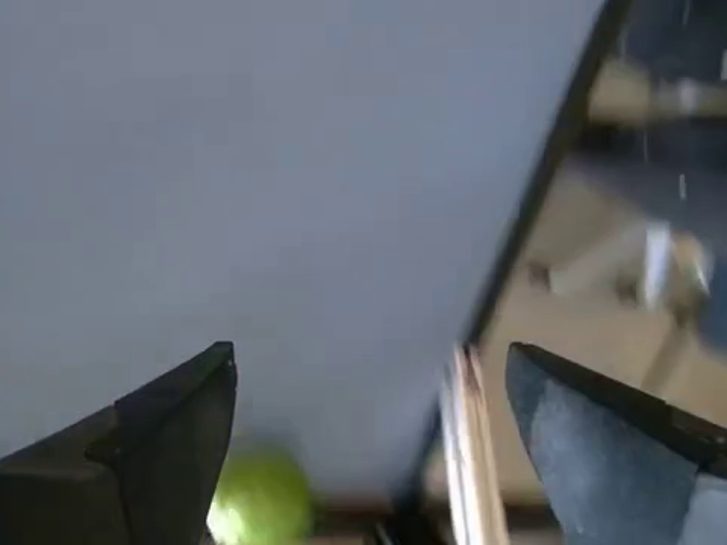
> between the lime at (261, 495) and the point at (573, 49) which is further from camera
the point at (573, 49)
> Say whether the point at (577, 336) is located less than 30 in from the camera that shot this.
yes
> i need the depth for the point at (330, 303)
10.2 in
> how far is it the point at (277, 513) to the lime at (261, 495)
0.5 in
> Which is the more faraway one, the point at (277, 162) or the point at (399, 223)?
the point at (399, 223)
> From this vantage point, how far off is the point at (340, 286)?
10.2 in
> How far is the point at (277, 513) from me, looking through this camera?
9.4 in
